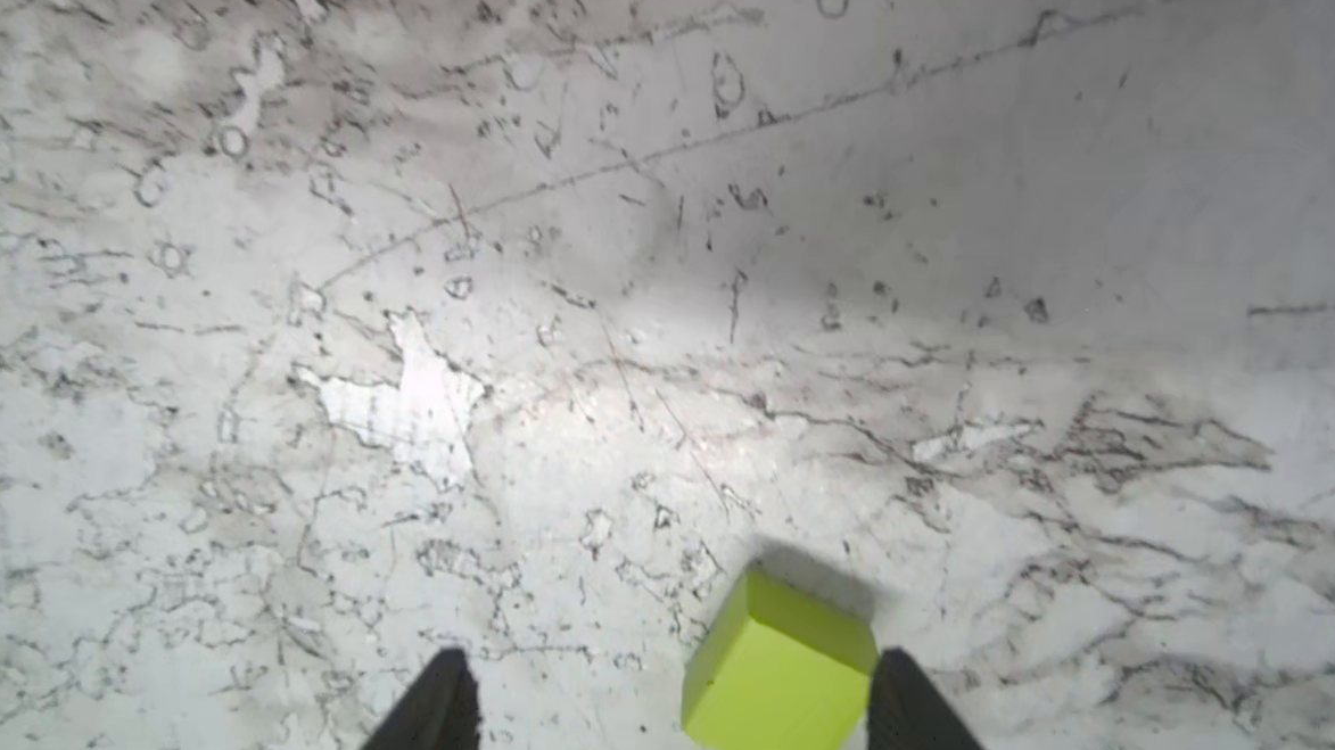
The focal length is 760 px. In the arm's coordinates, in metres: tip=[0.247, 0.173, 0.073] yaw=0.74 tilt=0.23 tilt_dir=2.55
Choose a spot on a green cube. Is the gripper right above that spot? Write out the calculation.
Green cube: at (780, 675)
Where the gripper would land: (687, 454)
Error right in the picture ≈ 0.018 m
Error up in the picture ≈ -0.037 m
Picture right, in the arm's axes = (cos(yaw), sin(yaw)) = (cos(0.74), sin(0.74)) = (0.738, 0.674)
Picture up, in the arm's axes = (-sin(yaw), cos(yaw)) = (-0.674, 0.738)
Move = error right × picture right + error up × picture up = 0.018 × (0.738, 0.674) + (-0.037) × (-0.674, 0.738) = (0.038, -0.015) m
Target = tip + move = (0.247, 0.173) + (0.038, -0.015) = (0.285, 0.158) m
Distance to move = √(0.038² + (-0.015)²) = 0.041 m
Lined up (within 0.02 m)? 0.041 ≥ 0.02, so no
